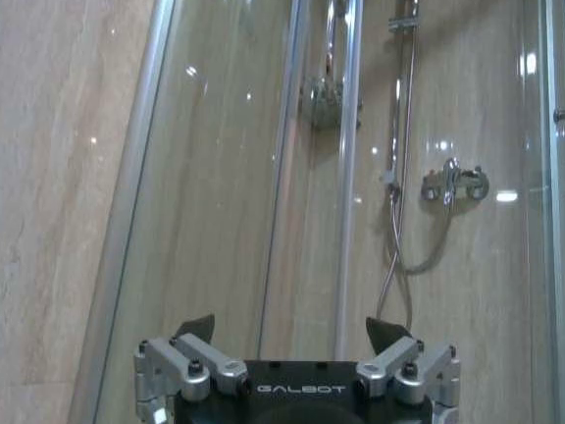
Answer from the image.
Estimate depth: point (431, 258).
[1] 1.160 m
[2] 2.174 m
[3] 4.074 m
[1] 1.160 m

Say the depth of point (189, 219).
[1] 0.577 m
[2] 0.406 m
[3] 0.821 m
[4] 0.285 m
[3] 0.821 m

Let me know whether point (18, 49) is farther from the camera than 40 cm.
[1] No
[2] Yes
[2] Yes

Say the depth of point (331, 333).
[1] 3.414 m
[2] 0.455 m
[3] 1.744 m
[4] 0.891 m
[2] 0.455 m

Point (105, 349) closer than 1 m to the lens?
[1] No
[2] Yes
[2] Yes

